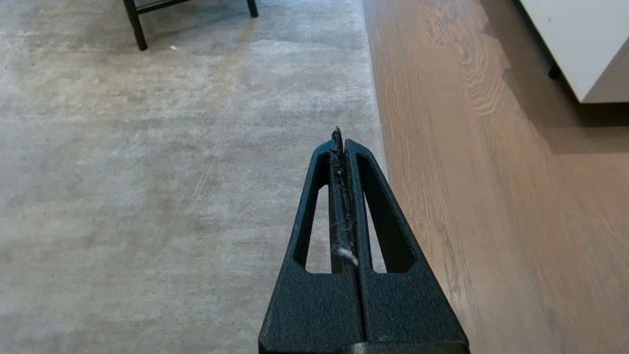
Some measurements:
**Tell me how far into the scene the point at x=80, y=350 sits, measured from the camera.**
about 30.1 inches

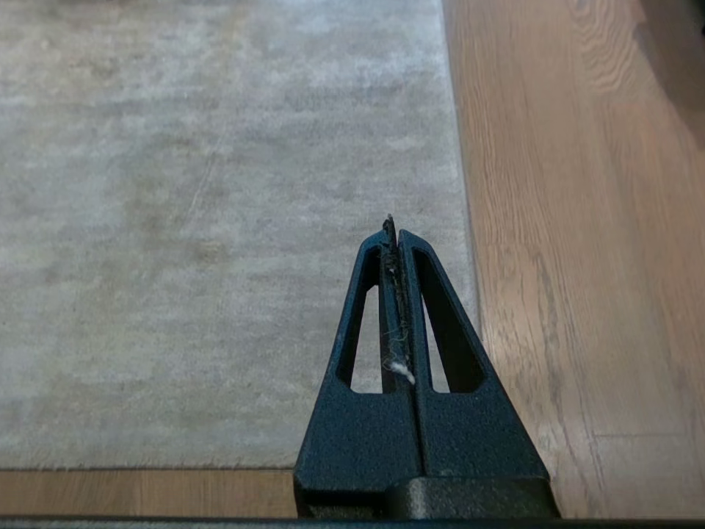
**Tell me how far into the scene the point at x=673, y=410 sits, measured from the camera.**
about 26.4 inches

